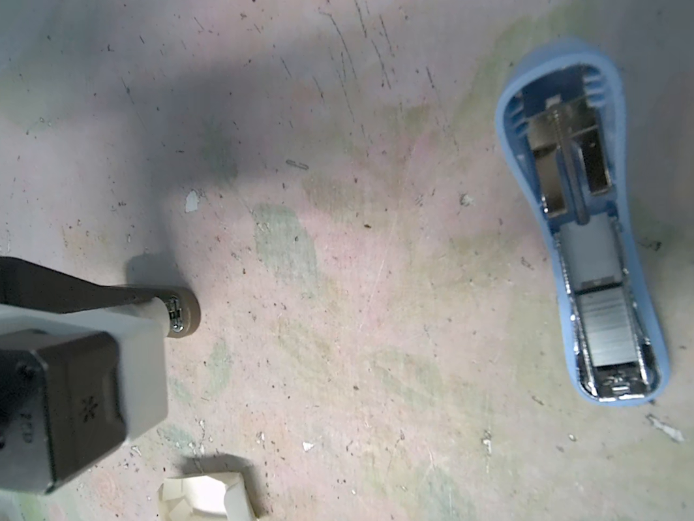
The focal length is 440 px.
In a left-to-right mirrored copy of this picture, which half holds the staples: left or right?
Left.
With sorted(objs, key=lambda o: o.x), would the staples appear after or before a detection at the image's centre column?
After.
If the robot collected items in top-down order as shown in the photo, which of the blue stapler or the staples would be collected earlier?
The blue stapler.
